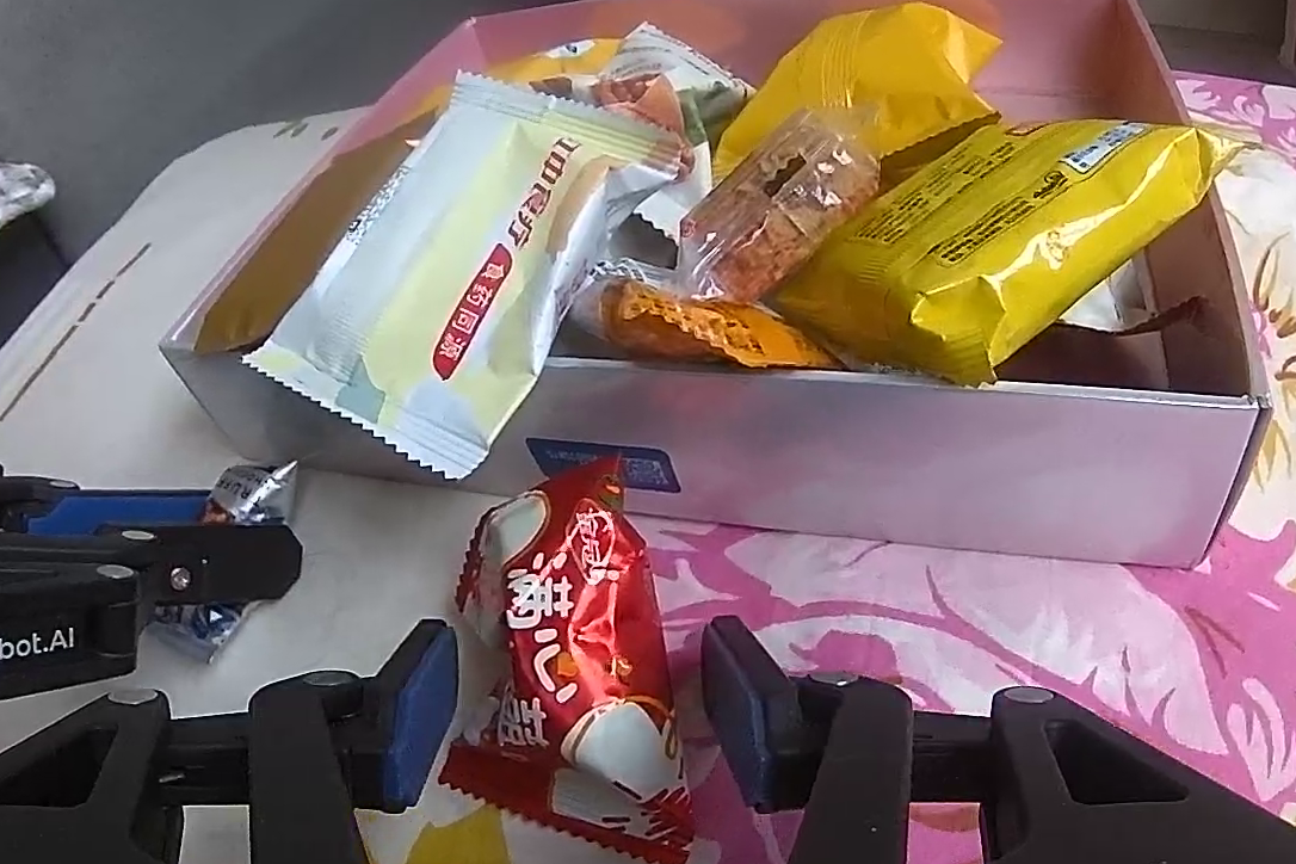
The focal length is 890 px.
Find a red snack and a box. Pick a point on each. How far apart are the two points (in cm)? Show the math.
Red snack: at (575, 739), depth ≈ 12.1 cm
Box: at (1053, 469), depth ≈ 14.2 cm
Difference in the image plane ≈ 9.2 cm
Depth difference = 14.2 − 12.1 = 2.1 cm
Distance = √(difference in the image plane² + depth difference²) = √(9.2² + 2.1²) = 9.4 cm
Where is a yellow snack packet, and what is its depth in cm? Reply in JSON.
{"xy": [980, 248], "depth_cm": 13.5}
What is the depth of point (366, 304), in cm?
17.8
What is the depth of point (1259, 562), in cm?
14.3
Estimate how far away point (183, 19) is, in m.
0.546
